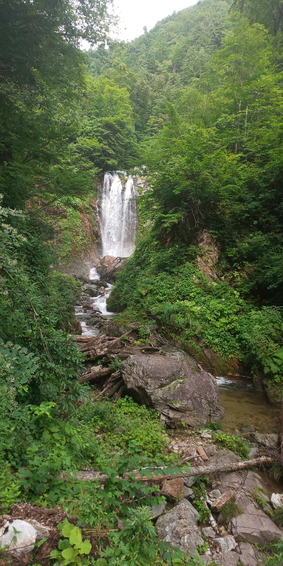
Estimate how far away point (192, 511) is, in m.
3.078
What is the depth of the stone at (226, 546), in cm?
283.8
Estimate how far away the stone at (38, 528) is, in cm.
181.0
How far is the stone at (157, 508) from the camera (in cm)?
294.1
